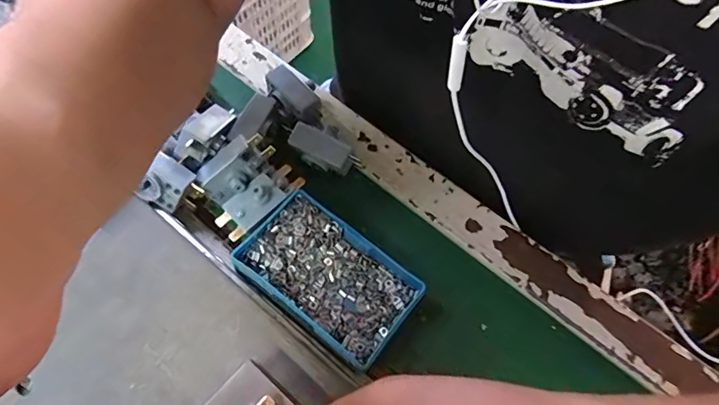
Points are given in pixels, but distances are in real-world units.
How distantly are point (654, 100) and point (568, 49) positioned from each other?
48 millimetres

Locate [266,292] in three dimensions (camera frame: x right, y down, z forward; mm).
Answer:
(-61, 59, 303)

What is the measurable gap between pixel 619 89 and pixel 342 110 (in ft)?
0.69

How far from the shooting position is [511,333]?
326 mm

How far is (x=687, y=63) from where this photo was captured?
20.3cm

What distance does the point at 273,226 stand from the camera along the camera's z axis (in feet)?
1.06

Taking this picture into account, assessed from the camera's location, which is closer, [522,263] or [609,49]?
[609,49]

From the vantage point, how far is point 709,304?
0.73 m

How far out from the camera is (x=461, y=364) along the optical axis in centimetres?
30.9

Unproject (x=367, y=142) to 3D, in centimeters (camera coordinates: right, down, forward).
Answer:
(0.6, -4.8, 37.2)

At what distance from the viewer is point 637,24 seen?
20.1cm

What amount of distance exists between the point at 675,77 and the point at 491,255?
0.16 m

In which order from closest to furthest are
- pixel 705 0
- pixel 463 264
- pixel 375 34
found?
1. pixel 705 0
2. pixel 375 34
3. pixel 463 264

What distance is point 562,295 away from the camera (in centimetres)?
32.4

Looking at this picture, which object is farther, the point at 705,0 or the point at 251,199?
the point at 251,199

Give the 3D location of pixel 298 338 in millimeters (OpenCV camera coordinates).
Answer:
(-38, 85, 289)

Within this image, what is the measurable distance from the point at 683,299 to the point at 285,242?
78.5 cm

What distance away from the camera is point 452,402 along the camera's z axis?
0.537 ft

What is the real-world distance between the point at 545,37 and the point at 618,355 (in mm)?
215

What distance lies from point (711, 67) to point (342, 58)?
226 millimetres

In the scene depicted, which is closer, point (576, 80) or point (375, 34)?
point (576, 80)

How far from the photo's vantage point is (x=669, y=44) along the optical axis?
20.0 centimetres

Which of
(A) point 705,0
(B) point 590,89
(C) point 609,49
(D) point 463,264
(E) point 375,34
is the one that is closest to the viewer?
(A) point 705,0
